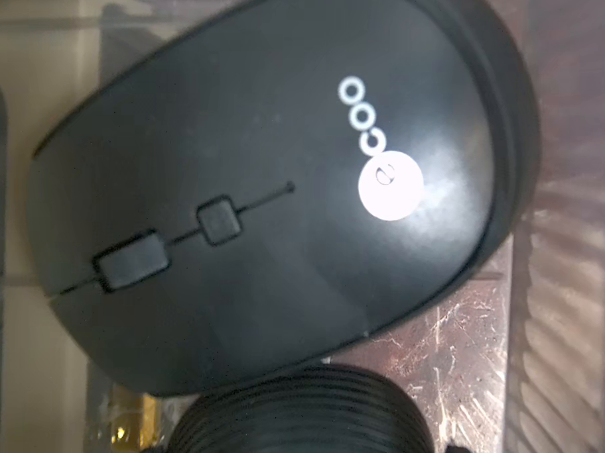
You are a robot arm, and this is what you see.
The camera sees the spot at [375, 34] at a depth of 2.6 inches.
The distance between the lens and the spot at [535, 450] is 10.1 inches.
The distance from the spot at [535, 450] to the spot at [343, 226] is 10.0 inches.
Of the spot at [144, 61] and the spot at [546, 306], nearest the camera position is the spot at [144, 61].
Given the spot at [280, 108] and the spot at [495, 335], the farther one from the lens is the spot at [495, 335].
